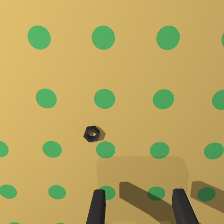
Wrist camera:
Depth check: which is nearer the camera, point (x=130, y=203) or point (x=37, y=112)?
point (x=37, y=112)
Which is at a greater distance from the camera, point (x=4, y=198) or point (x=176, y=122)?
point (x=4, y=198)
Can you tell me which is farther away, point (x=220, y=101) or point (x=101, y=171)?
point (x=101, y=171)
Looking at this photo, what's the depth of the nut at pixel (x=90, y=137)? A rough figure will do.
7 inches
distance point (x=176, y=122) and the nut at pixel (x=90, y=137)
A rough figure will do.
2 inches
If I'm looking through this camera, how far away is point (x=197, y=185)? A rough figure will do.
7 inches
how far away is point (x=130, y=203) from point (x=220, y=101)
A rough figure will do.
4 inches
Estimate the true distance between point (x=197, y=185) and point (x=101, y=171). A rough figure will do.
3 inches
